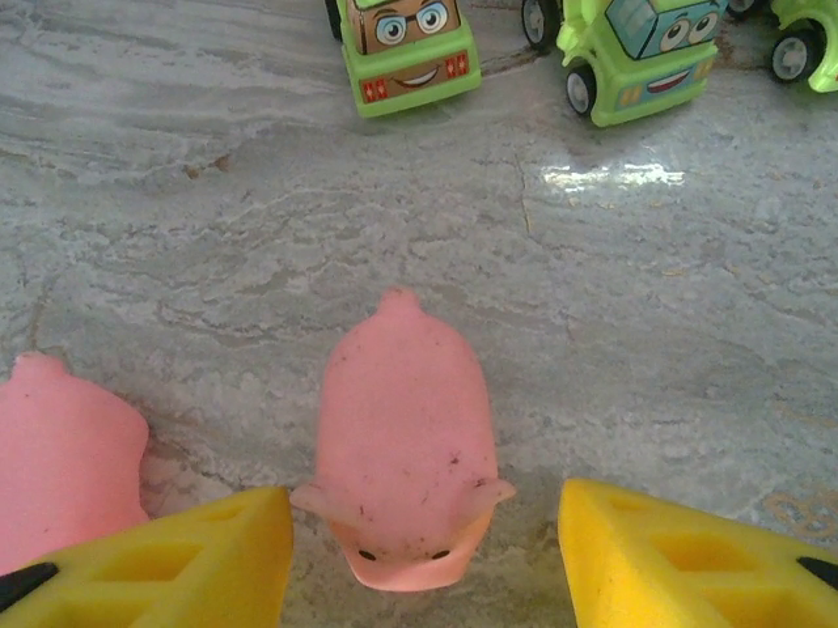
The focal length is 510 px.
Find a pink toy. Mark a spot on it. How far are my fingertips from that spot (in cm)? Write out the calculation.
Where the fingertips would meet: at (426, 508), depth ≈ 9.3 cm
Pink toy: at (406, 489), depth ≈ 7.6 cm
Forward = object depth - fingertip depth = 7.6 - 9.3 = -1.7 cm
Right of the fingertips ≈ -0.3 cm
Down from the fingertips ≈ -0.9 cm
Distance = √(forward² + right² + down²) = √((-1.7)² + (-0.3)² + (-0.9)²) = 1.9 cm
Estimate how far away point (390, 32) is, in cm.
10.5
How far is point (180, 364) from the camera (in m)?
0.11
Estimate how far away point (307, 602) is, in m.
0.10
